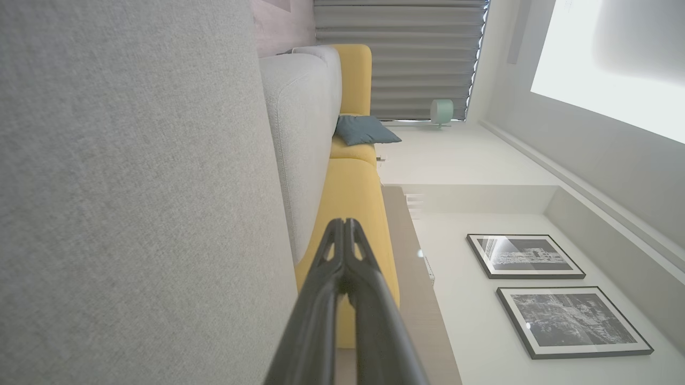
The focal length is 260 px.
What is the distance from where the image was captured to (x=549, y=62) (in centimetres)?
244.6

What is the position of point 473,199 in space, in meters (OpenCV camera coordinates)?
(1.079, -0.037, 2.146)

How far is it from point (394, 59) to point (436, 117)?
3.192ft

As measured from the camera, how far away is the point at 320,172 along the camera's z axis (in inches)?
41.73

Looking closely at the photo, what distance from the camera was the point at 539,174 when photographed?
223.8cm

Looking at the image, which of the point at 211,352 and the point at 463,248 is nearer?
the point at 211,352

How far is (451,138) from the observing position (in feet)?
10.179

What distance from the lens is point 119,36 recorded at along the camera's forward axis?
0.137 m

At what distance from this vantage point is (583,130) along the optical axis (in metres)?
2.105

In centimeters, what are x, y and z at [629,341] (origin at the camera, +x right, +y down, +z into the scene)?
(139.9, 67.2, 118.2)

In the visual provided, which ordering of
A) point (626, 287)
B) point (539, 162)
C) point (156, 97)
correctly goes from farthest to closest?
point (539, 162) → point (626, 287) → point (156, 97)

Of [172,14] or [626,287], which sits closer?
[172,14]

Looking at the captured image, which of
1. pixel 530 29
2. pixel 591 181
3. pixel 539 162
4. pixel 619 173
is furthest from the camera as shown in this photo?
pixel 530 29

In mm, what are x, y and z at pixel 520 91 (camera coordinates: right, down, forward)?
(2026, -1290, 2910)

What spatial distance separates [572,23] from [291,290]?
3220 millimetres

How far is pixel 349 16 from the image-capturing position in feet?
10.197

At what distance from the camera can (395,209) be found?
1.792 metres

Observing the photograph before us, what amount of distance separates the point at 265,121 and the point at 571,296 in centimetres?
185.8

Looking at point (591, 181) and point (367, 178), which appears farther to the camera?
point (591, 181)

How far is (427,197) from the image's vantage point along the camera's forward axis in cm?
214.5

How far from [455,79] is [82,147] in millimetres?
4054

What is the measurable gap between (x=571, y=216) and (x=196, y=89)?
2.476 m

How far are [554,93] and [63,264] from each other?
3.295 metres
